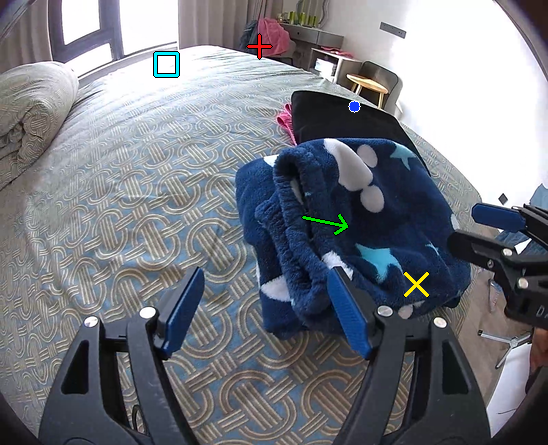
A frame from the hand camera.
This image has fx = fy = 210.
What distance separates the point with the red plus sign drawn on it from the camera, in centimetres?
The point with the red plus sign drawn on it sits about 146.5 cm away.

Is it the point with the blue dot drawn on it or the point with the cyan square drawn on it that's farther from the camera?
The point with the cyan square drawn on it is deeper.

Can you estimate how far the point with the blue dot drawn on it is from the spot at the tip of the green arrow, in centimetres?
approx 29.7 cm

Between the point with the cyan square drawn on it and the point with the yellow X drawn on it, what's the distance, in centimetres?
approx 115.4 cm

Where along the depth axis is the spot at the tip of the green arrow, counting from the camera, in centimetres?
17.9 cm.

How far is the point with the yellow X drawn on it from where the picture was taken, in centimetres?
The point with the yellow X drawn on it sits about 14.3 cm away.

